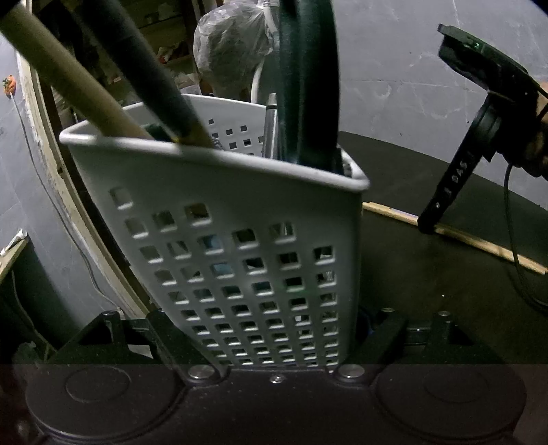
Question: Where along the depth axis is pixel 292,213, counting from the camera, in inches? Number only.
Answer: 2.4

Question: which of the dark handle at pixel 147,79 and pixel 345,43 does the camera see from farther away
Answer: pixel 345,43

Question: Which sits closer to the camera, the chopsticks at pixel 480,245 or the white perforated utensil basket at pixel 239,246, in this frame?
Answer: white perforated utensil basket

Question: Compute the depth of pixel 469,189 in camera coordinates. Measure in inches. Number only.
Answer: 11.8

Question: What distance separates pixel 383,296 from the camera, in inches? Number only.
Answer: 7.8

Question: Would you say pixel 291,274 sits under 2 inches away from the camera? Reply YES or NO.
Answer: NO

